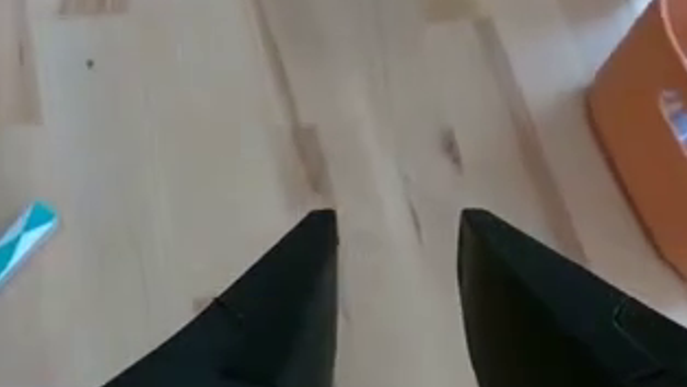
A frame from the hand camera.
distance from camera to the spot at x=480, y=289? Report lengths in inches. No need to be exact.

approx. 4 inches

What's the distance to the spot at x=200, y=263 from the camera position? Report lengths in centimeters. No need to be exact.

approx. 28 centimeters

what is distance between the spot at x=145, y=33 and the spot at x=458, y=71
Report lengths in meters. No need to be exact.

approx. 0.15 meters

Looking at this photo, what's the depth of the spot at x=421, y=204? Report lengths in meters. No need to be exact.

approx. 0.31 meters

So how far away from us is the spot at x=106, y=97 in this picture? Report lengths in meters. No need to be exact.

approx. 0.29 meters

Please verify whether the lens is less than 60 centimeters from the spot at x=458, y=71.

yes

